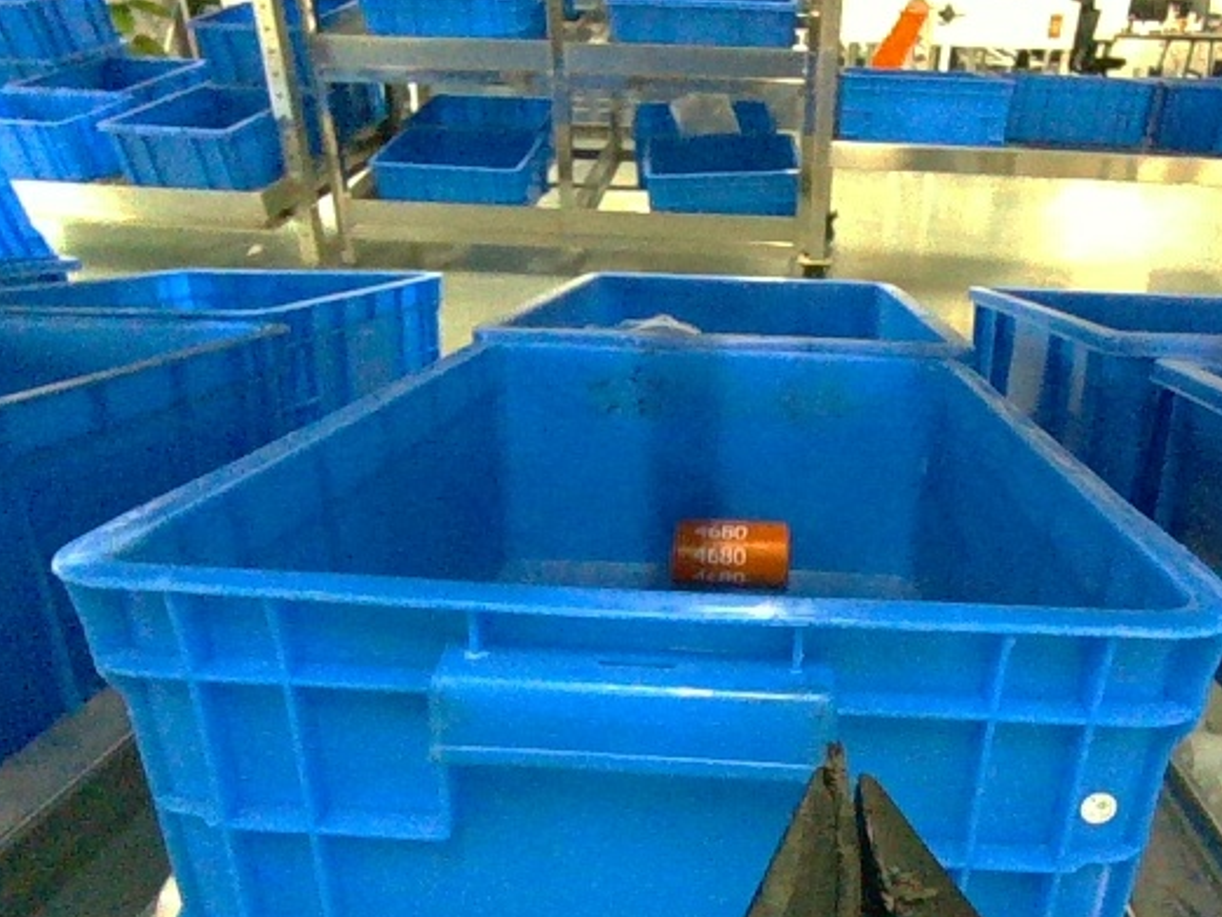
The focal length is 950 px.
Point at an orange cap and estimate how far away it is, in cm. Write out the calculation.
Position in the image: (716, 552)
Edges: (674, 550), (789, 556)
Apparent size = √((789 - 674)² + (556 - 550)²) = 115 px
True size ≈ 7.5 cm
Distance from the camera = focal length × true size / apparent size = 950 × 7.5 / 115 = 62.0 cm
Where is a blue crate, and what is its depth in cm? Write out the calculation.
Position in the image: (474, 800)
Edges: (124, 692), (1216, 662)
Apparent size = √((1216 - 124)² + (692 - 662)²) = 1092 px
True size ≈ 29.7 cm
Distance from the camera = focal length × true size / apparent size = 950 × 29.7 / 1092 = 25.8 cm
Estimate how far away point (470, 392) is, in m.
0.591
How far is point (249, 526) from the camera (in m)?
0.333
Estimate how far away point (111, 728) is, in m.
0.439
